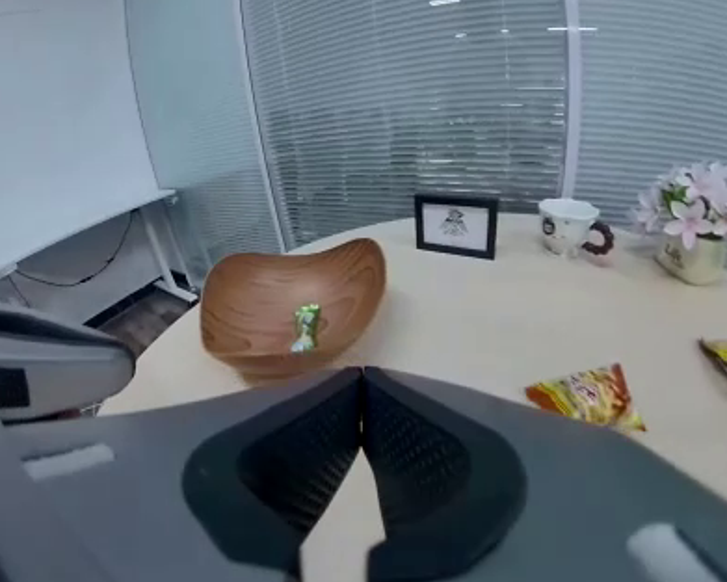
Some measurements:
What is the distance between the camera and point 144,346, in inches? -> Approx. 56.9 in.
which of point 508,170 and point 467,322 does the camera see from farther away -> Point 508,170.
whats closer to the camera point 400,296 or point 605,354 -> Point 605,354.
